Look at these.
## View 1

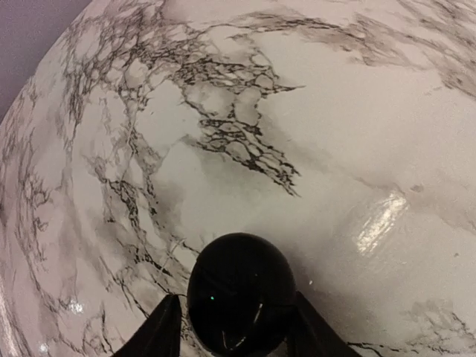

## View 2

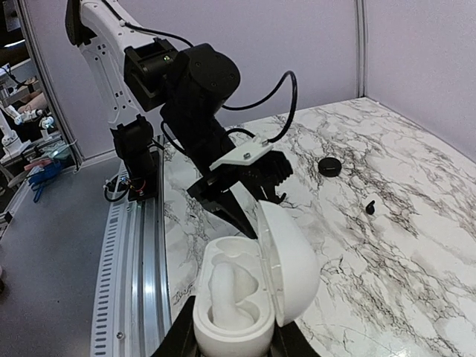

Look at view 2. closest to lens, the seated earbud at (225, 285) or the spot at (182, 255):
The seated earbud at (225, 285).
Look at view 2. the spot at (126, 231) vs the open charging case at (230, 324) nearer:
The open charging case at (230, 324).
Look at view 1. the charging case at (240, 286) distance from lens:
8.3 centimetres.
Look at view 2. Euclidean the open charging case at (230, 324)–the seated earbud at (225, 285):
1.4 centimetres.
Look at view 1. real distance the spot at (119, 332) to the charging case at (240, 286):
9.7 centimetres.
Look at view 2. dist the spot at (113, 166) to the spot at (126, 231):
29.4 centimetres.
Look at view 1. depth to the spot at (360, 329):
8.1 centimetres.
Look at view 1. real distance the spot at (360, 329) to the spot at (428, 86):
11.8 centimetres.
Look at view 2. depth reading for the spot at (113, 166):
67.7 centimetres.
